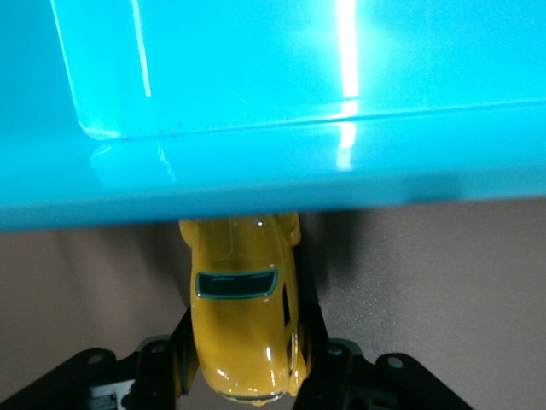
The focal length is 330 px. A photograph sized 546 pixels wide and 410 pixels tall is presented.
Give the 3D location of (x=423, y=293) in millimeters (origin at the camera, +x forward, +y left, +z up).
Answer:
(149, -67, -38)

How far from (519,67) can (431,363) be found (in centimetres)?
13.3

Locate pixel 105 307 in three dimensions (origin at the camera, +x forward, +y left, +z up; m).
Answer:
(0.162, 0.084, -0.049)

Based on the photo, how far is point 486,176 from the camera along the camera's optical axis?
0.134m

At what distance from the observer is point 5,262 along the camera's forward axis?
0.160 m

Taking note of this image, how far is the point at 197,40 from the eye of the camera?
0.128m

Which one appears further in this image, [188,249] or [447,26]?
[188,249]

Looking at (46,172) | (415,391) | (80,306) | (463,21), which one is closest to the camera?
(415,391)

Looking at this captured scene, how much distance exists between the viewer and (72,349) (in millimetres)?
170

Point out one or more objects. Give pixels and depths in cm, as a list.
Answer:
- car [243, 317]: 11.8 cm

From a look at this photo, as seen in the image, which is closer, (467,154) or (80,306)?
(467,154)

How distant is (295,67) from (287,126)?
0.075 ft

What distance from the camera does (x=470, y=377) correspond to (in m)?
0.158

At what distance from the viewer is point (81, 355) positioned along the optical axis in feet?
0.352

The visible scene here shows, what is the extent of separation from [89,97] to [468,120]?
0.499 feet

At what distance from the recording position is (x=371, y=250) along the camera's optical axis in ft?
0.477

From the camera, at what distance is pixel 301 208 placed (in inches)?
5.63

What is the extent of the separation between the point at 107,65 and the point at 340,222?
115mm
